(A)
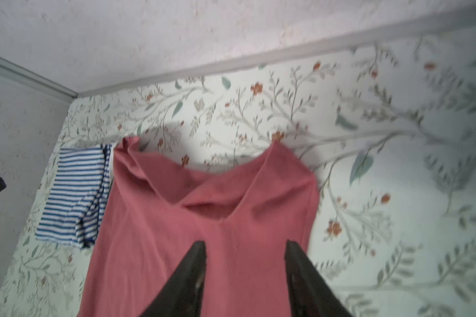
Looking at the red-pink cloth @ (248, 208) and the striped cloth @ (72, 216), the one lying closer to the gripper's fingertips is the red-pink cloth.
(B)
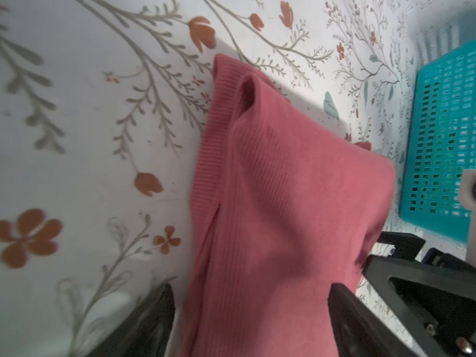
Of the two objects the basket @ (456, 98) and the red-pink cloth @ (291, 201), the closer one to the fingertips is the red-pink cloth.
